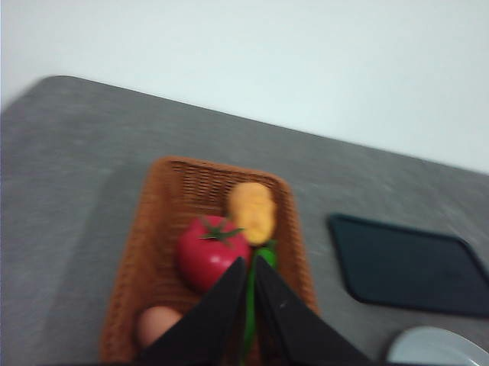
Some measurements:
Right now, the basket at pixel (x=165, y=228) is 34 centimeters from the gripper tips.
From the end effector fingertips to the tomato at pixel (x=210, y=252) it is 24 centimeters.
